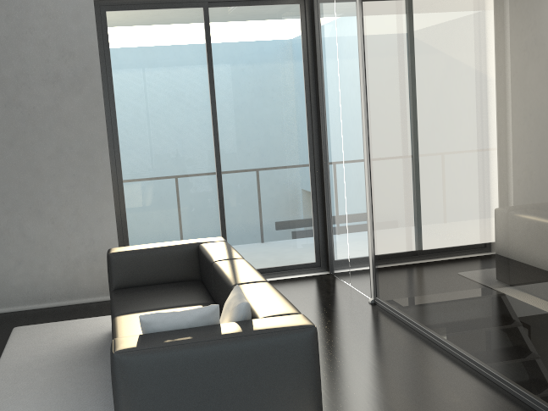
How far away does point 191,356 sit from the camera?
324 centimetres

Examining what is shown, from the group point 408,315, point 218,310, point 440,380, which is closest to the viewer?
point 218,310

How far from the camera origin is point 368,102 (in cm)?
588

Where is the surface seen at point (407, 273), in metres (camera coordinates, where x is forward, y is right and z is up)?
(5.41, 0.97, -0.49)

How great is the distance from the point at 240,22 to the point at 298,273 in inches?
97.2

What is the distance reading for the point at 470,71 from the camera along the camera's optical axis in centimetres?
423

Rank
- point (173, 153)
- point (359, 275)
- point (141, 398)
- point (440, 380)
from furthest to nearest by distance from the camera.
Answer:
point (173, 153), point (359, 275), point (440, 380), point (141, 398)

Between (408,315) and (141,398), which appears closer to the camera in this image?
(141,398)

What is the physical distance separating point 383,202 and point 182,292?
1684 mm

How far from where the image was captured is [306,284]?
7002 mm

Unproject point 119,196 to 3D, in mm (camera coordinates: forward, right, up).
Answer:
(6960, -1428, 85)

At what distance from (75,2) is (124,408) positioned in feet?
14.6

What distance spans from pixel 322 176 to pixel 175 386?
4330 millimetres

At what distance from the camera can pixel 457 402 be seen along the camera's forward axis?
4.04 m

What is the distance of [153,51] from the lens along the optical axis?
6.89 m

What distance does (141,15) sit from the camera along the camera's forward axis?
22.4 ft

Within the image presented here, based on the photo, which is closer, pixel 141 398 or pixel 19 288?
pixel 141 398

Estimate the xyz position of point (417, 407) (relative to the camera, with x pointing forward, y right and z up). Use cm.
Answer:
(401, 77, -108)

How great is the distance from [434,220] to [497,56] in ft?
4.24

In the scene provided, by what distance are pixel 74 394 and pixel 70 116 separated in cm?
296

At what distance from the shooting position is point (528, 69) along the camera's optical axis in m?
3.66

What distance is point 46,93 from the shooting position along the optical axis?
21.7ft

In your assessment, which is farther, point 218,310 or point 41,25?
point 41,25
